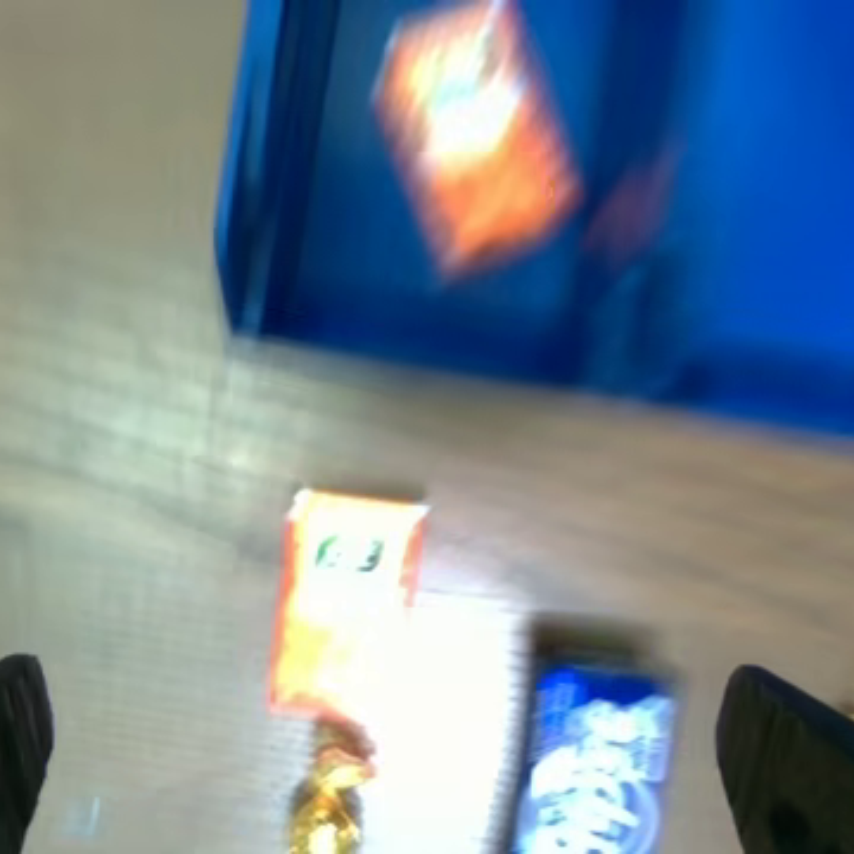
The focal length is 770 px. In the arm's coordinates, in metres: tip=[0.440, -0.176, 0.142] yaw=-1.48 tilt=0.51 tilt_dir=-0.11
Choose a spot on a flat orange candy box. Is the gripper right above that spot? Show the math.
Flat orange candy box: at (345, 594)
Going straight down, the gripper lands at: (346, 556)
Offset right in the picture ≈ 0.000 m
Offset up in the picture ≈ -0.012 m
Picture right, in the arm's axes = (cos(yaw), sin(yaw)) = (cos(-1.48), sin(-1.48)) = (0.091, -0.996)
Picture up, in the arm's axes = (-sin(yaw), cos(yaw)) = (0.996, 0.091)
Move = offset right · picture right + offset up · picture up = 0.000 · (0.091, -0.996) + (-0.012) · (0.996, 0.091) = (-0.012, -0.001) m
Target = tip + move = (0.440, -0.176) + (-0.012, -0.001) = (0.428, -0.177) m
Distance to move = √((-0.012)² + (-0.001)²) = 0.012 m
Lined up (within 0.02 m)? 0.012 < 0.02, so yes
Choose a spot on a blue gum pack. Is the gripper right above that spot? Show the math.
Blue gum pack: at (594, 748)
Going straight down, the gripper lands at: (346, 556)
Offset right in the picture ≈ 0.074 m
Offset up in the picture ≈ -0.054 m
Picture right, in the arm's axes = (cos(yaw), sin(yaw)) = (cos(-1.48), sin(-1.48)) = (0.091, -0.996)
Picture up, in the arm's axes = (-sin(yaw), cos(yaw)) = (0.996, 0.091)
Move = offset right · picture right + offset up · picture up = 0.074 · (0.091, -0.996) + (-0.054) · (0.996, 0.091) = (-0.047, -0.079) m
Target = tip + move = (0.440, -0.176) + (-0.047, -0.079) = (0.393, -0.255) m
Distance to move = √((-0.047)² + (-0.079)²) = 0.092 m
Lined up (within 0.02 m)? 0.092 ≥ 0.02, so no
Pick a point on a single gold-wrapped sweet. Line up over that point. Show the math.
Single gold-wrapped sweet: at (328, 795)
Going straight down, the gripper lands at: (346, 556)
Offset right in the picture ≈ -0.004 m
Offset up in the picture ≈ -0.078 m
Picture right, in the arm's axes = (cos(yaw), sin(yaw)) = (cos(-1.48), sin(-1.48)) = (0.091, -0.996)
Picture up, in the arm's axes = (-sin(yaw), cos(yaw)) = (0.996, 0.091)
Move = offset right · picture right + offset up · picture up = -0.004 · (0.091, -0.996) + (-0.078) · (0.996, 0.091) = (-0.078, -0.003) m
Target = tip + move = (0.440, -0.176) + (-0.078, -0.003) = (0.362, -0.179) m
Distance to move = √((-0.078)² + (-0.003)²) = 0.078 m
Lined up before the move (within 0.02 m)? 0.078 ≥ 0.02, so no
